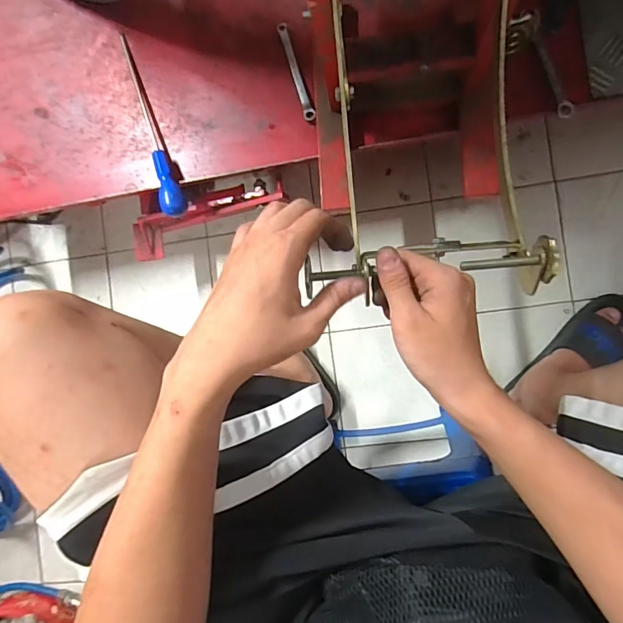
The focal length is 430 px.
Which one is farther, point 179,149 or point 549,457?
point 179,149

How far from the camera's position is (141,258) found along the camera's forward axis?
2.200ft

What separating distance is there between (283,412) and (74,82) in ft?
1.833

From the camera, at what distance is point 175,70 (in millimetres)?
603

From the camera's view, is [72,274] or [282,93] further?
[72,274]

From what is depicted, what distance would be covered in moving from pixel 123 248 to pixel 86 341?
1.735 ft

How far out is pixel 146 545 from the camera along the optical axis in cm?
26.8

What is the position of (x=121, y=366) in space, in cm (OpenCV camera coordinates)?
(-14.4, 4.1, 32.9)

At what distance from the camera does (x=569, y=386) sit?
0.557 m

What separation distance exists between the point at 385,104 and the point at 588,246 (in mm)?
411

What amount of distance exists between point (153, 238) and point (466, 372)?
54.1cm

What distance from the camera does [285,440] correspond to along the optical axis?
398 millimetres

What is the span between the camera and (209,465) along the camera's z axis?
0.959 ft

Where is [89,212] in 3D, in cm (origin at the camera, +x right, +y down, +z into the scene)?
(-41.1, -18.3, 80.4)

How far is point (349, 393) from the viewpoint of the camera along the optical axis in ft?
2.468

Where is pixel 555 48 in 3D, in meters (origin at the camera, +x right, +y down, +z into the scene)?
(0.303, -0.326, 0.540)

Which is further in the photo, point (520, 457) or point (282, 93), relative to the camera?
point (282, 93)

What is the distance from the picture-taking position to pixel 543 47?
1.766 feet

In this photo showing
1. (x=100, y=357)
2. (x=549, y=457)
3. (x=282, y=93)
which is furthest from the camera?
(x=282, y=93)

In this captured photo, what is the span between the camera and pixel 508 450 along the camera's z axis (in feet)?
0.946

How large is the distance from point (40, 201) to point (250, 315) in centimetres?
53.8

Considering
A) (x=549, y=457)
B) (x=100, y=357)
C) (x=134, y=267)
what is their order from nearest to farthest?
1. (x=549, y=457)
2. (x=100, y=357)
3. (x=134, y=267)

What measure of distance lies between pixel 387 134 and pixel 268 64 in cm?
18.7
